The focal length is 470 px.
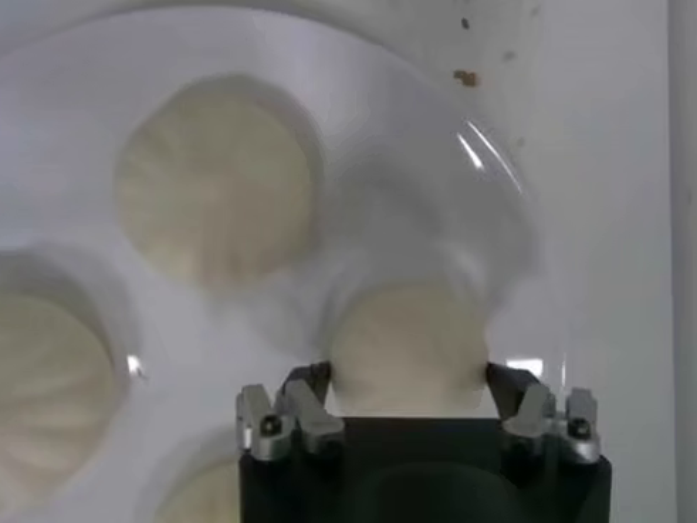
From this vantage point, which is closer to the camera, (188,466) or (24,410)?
(24,410)

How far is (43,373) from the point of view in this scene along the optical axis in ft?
0.568

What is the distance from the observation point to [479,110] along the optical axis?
25.2 centimetres

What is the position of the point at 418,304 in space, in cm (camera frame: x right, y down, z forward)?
(3.5, 2.2, 23.4)

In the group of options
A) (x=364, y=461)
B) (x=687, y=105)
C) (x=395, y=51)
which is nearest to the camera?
(x=364, y=461)

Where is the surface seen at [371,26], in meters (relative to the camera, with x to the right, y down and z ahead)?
(0.012, -0.118, 0.238)

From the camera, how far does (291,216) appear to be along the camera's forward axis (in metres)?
0.215

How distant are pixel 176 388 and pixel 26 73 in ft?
0.451

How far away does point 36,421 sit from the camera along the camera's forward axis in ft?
0.548

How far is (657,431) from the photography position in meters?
0.286

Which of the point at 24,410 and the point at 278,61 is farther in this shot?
the point at 278,61

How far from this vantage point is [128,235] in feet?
0.675

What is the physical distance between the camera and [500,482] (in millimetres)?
133

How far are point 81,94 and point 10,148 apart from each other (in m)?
0.033

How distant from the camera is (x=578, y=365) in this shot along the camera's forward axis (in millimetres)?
270

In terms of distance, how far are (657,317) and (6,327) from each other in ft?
1.101

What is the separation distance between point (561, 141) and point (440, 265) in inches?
4.16

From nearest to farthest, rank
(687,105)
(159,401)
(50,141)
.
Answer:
(50,141) < (159,401) < (687,105)

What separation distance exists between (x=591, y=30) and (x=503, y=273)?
0.155 meters

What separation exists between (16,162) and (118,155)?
0.114 ft

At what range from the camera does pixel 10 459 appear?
162 mm

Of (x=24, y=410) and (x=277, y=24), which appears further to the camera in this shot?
(x=277, y=24)

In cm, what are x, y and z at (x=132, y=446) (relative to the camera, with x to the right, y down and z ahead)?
(-9.4, 8.1, 21.3)
